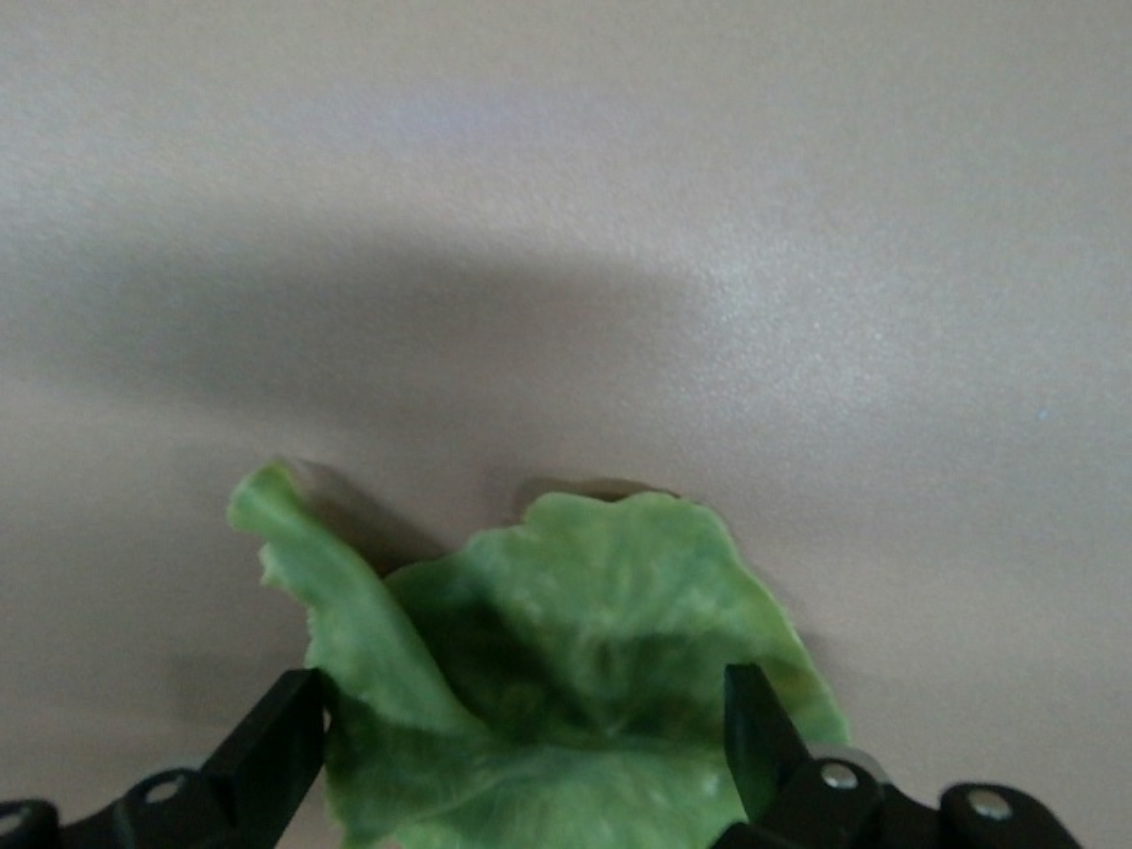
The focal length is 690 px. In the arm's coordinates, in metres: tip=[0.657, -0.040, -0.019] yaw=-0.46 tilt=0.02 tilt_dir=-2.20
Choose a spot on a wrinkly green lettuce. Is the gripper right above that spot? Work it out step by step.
Wrinkly green lettuce: at (527, 680)
Where the gripper would land: (525, 676)
Offset right in the picture ≈ 0.002 m
Offset up in the picture ≈ 0.012 m
Picture right, in the arm's axes = (cos(yaw), sin(yaw)) = (cos(-0.46), sin(-0.46)) = (0.896, -0.444)
Picture up, in the arm's axes = (-sin(yaw), cos(yaw)) = (0.444, 0.896)
Move = offset right * picture right + offset up * picture up = 0.002 * (0.896, -0.444) + 0.012 * (0.444, 0.896) = (0.007, 0.010) m
Goal = tip + move = (0.657, -0.040) + (0.007, 0.010) = (0.664, -0.030) m
Length of the move = sqrt(0.007^2 + 0.010^2) = 0.012 m
Lined up (within 0.02 m)? 0.012 < 0.02, so yes
